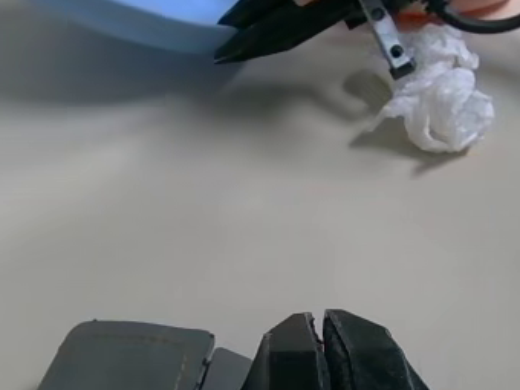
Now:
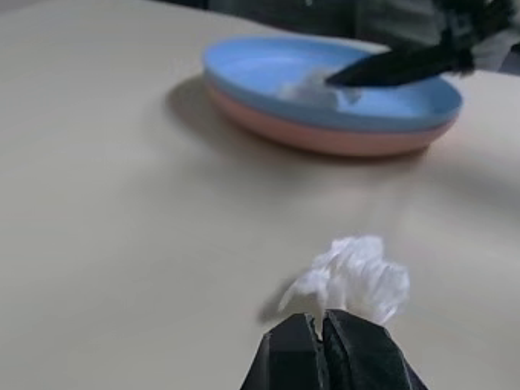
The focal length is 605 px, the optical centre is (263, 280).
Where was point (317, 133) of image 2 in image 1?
out of view
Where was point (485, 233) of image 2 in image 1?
out of view
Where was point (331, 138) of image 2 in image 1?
out of view
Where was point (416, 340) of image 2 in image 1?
[507, 175]
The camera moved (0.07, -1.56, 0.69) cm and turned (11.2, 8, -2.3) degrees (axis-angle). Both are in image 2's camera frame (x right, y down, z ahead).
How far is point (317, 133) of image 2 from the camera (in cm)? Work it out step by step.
Match in image 1: out of view, so can't triangulate
Depth by eye ≈ 37.7 cm
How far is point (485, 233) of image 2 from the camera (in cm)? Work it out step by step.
Match in image 1: out of view, so can't triangulate
Depth by eye ≈ 34.3 cm
